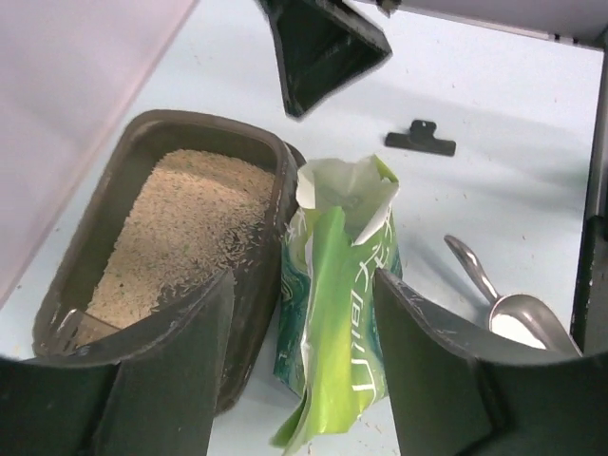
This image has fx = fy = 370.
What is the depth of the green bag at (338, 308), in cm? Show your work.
Real size ≈ 18.2 cm
Edge pixels: (330, 432), (348, 162)
Apparent size = √((348 - 330)² + (432 - 162)²) = 271 px
Depth = focal length · real size / apparent size = 370 · 18.2 / 271 = 24.8 cm
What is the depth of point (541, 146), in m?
0.541
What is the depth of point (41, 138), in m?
0.493
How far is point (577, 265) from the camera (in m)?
0.477
